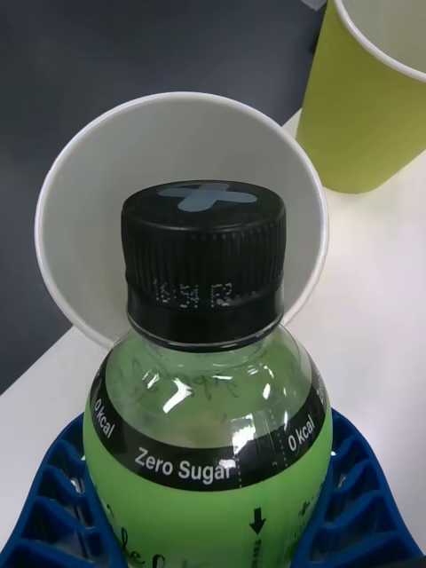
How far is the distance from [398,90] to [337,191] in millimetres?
212

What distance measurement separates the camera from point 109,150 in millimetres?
291

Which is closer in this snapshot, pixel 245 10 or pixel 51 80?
pixel 51 80

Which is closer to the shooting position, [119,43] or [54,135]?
[54,135]

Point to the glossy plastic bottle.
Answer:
(208, 391)

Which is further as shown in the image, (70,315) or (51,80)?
(51,80)

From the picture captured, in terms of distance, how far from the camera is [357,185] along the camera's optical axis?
48.6 cm

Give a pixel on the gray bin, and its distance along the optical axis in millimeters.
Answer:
(79, 221), 301 millimeters

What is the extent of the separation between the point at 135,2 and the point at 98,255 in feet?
5.643

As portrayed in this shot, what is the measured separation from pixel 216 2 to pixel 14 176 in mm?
1174

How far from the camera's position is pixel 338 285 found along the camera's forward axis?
478 mm

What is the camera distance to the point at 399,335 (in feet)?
1.521

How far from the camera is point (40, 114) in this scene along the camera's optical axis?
4.555ft

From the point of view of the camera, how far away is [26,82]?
143.1 cm

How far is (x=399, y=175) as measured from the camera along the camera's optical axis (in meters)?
0.521

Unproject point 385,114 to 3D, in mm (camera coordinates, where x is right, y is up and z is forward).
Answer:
(168, 166, 333)

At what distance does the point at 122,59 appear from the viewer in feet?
4.795

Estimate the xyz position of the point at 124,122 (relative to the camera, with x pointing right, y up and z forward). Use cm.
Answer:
(-6.9, 13.0, 27.6)

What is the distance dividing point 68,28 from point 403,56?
1.601 meters
